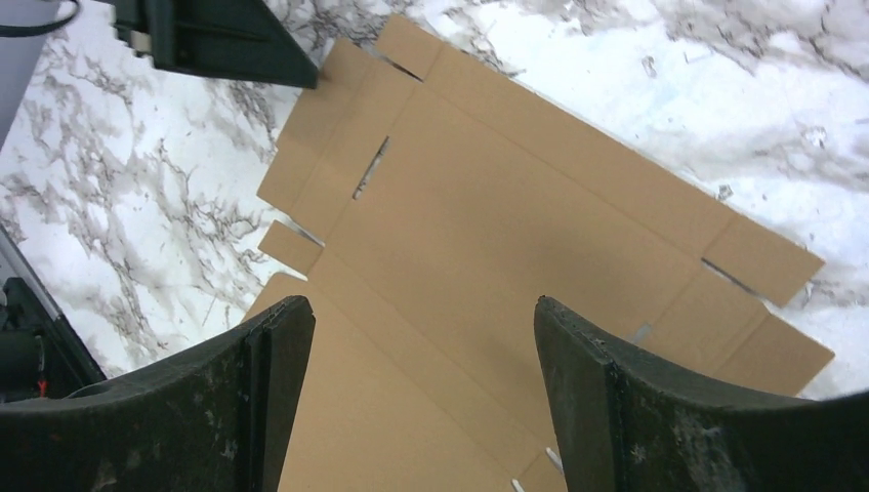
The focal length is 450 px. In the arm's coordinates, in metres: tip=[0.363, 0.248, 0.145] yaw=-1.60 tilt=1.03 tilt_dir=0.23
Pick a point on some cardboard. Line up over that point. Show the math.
Cardboard: at (511, 210)
Spot straight below the gripper: (514, 300)
Offset right in the image ≈ 0.001 m
Offset up in the image ≈ 0.054 m
Image right, in the arm's axes = (cos(yaw), sin(yaw)) = (cos(-1.60), sin(-1.60)) = (-0.029, -1.000)
Image up, in the arm's axes = (-sin(yaw), cos(yaw)) = (1.000, -0.029)
Move = offset right × image right + offset up × image up = 0.001 × (-0.029, -1.000) + 0.054 × (1.000, -0.029) = (0.054, -0.003) m
New position = tip + move = (0.363, 0.248) + (0.054, -0.003) = (0.417, 0.245) m
Distance to move = √(0.054² + (-0.003)²) = 0.054 m
Already lined up (within 0.02 m)? 0.054 ≥ 0.02, so no
